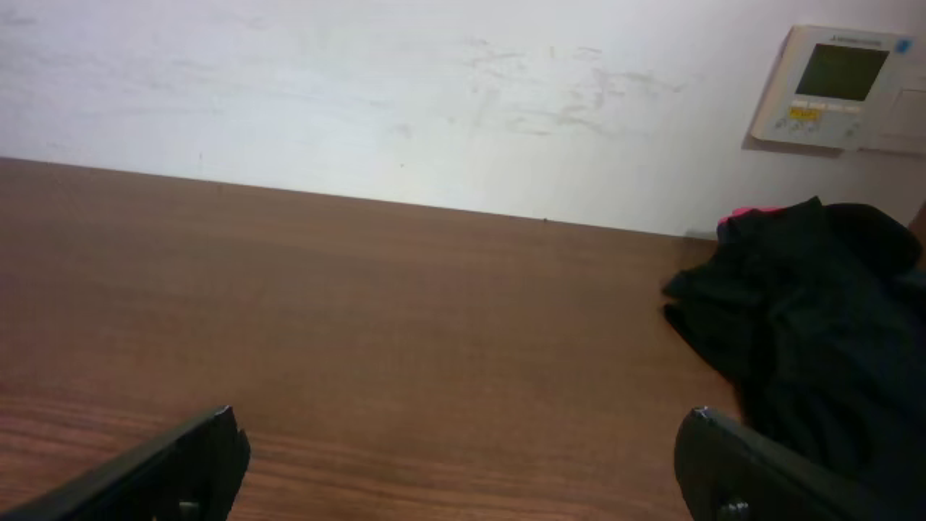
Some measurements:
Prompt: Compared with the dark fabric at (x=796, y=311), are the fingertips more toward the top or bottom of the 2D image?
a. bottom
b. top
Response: a.

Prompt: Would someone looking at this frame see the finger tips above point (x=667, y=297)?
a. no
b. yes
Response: a.

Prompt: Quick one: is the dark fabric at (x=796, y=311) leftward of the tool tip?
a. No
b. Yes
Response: a.

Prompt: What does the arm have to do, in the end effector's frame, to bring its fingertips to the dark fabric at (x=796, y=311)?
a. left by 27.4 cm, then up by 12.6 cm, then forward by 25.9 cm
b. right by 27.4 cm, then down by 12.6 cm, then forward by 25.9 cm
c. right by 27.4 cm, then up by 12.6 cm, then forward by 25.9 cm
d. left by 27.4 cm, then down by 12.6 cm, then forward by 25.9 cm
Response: b.

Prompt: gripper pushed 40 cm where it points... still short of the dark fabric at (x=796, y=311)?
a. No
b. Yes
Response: a.

